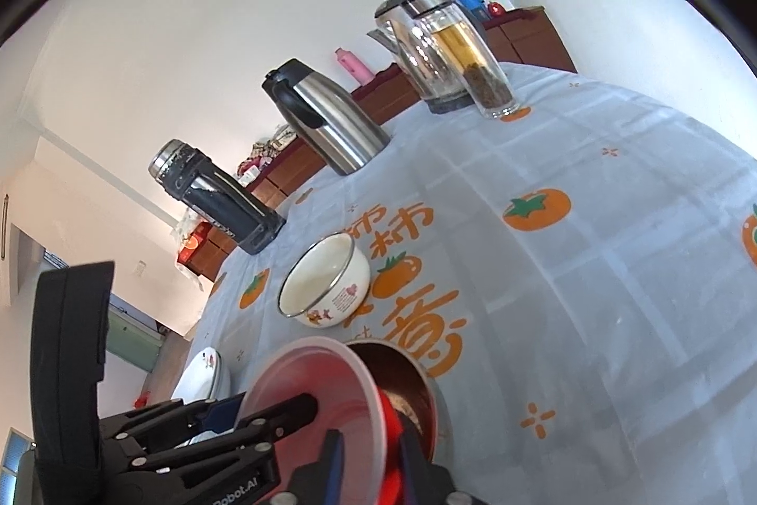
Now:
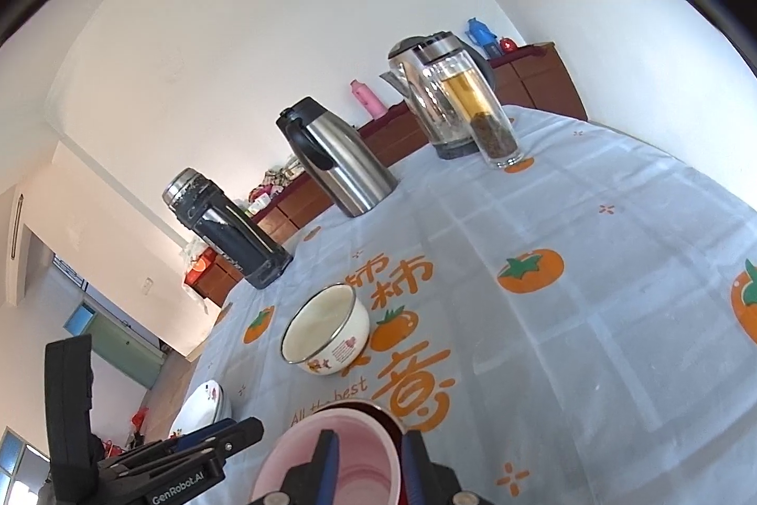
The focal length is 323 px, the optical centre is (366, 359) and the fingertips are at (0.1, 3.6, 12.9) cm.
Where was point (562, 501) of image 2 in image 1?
[592, 441]
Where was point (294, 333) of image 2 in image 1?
[291, 286]
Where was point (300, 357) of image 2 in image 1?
[298, 309]
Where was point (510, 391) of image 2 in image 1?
[527, 328]
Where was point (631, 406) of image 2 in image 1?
[656, 339]
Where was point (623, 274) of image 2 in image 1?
[633, 211]
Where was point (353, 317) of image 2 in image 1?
[353, 264]
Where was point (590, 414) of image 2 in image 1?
[614, 349]
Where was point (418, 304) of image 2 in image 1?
[420, 249]
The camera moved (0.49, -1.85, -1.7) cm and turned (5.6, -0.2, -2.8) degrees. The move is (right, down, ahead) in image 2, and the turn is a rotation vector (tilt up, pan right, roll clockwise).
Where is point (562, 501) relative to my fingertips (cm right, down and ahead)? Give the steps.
Match in image 1: (592, 441)
Lens distortion: too large to triangulate
Depth ≈ 14.3 cm
Right of the camera ≈ 11.0 cm
Down from the camera ≈ 7.9 cm
Offset = (right, down, depth) - fingertips = (11.0, 7.9, 14.3) - (0.1, 3.6, 12.9) = (10.9, 4.3, 1.4) cm
Would the fingertips close on that exact spot? no
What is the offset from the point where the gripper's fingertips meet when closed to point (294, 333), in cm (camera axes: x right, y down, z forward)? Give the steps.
Match in image 1: (291, 286)
Lens distortion: small
Corrected for the turn = (291, 286) rotated by (-5.6, 0.2, 2.8) degrees = (296, 315)
Shift in y = 315 - 333 = -18 px
Pixels from centre = 315 - 359 = -44 px
Depth = (focal length · move down - pixels from centre · move ahead) / shift = (323 · (-1.85) - (-44) · (-1.7)) / (-18) = (-597.55 - 74.8) / (-18) = -672.35 / (-18) = 37.4 cm
Right of the camera ≈ -8.5 cm
Down from the camera ≈ -3.1 cm
Offset = (right, down, depth) - fingertips = (-8.5, -3.1, 37.4) - (0.1, 3.6, 12.9) = (-8.6, -6.7, 24.5) cm
Would the fingertips close on that exact spot? no
